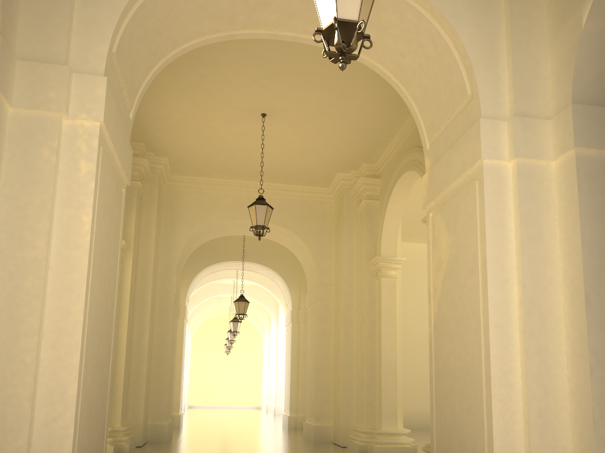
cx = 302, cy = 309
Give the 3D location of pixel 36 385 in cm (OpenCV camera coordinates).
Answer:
(-210, 61, 409)

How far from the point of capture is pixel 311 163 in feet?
40.1

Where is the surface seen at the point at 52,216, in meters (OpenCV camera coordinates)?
(-2.07, -0.76, 4.29)

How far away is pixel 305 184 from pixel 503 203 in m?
8.95

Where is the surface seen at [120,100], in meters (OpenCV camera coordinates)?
(-1.86, -2.13, 5.29)

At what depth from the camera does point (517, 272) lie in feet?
16.3

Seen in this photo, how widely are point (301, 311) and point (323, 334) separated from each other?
14.9ft

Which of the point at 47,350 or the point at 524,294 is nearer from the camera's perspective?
the point at 47,350

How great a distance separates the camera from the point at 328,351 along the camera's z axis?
13.2 meters

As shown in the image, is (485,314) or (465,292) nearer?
(485,314)

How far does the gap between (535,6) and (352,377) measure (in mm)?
8438

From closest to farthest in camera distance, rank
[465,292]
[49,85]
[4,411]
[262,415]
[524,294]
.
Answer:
[4,411], [49,85], [524,294], [465,292], [262,415]

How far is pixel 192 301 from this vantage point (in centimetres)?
2632

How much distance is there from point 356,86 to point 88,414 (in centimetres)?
721

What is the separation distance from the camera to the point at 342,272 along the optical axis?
41.6 ft

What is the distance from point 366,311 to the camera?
11.7 meters

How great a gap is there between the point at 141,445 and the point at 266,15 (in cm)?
881

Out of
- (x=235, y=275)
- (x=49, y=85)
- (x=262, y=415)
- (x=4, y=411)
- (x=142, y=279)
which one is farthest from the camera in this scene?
(x=262, y=415)

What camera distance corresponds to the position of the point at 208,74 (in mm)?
8837

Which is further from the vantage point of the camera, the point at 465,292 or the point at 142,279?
the point at 142,279

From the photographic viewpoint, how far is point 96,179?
4469 millimetres

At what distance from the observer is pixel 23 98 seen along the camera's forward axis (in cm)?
431

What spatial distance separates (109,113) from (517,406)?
15.1 ft
